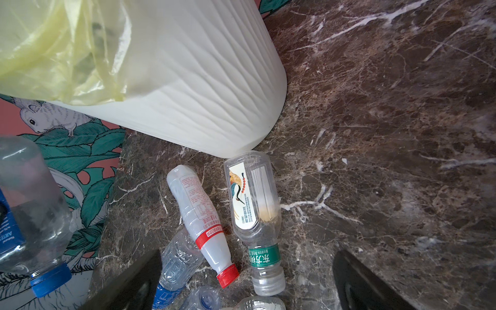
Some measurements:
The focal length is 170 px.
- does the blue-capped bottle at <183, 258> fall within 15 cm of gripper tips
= No
